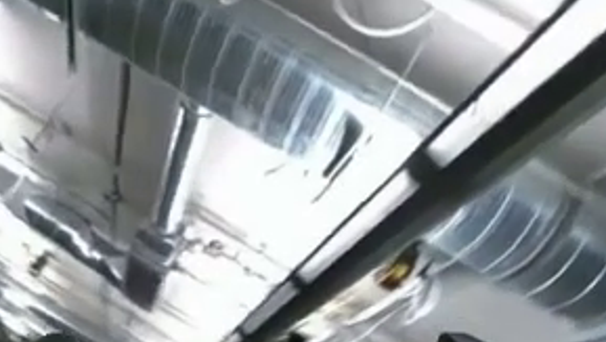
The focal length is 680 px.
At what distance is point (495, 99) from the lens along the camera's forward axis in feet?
5.92

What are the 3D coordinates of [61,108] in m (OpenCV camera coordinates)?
(-1.423, -0.376, 3.919)

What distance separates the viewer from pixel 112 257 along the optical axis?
4922 millimetres

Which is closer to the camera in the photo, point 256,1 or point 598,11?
point 598,11

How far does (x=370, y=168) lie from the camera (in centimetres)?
271.0

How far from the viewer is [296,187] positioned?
338.1 cm

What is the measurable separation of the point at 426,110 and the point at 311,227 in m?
1.22

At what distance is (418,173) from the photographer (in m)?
2.16

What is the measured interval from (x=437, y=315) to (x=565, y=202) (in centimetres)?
145.2

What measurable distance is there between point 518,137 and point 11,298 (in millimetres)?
4787

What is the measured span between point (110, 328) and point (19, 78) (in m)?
2.46

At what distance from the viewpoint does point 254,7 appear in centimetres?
246.3

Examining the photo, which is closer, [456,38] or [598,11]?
[598,11]

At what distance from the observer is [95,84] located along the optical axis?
141.23 inches

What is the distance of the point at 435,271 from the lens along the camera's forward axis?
3637 millimetres

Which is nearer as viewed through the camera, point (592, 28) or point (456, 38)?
point (592, 28)

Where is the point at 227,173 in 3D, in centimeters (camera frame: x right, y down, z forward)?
(-39.9, 1.4, 354.8)

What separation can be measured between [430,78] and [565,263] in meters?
0.89

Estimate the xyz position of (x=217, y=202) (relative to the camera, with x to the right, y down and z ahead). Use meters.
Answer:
(-0.488, 0.178, 3.804)

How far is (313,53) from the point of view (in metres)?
2.46

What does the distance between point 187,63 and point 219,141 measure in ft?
2.74
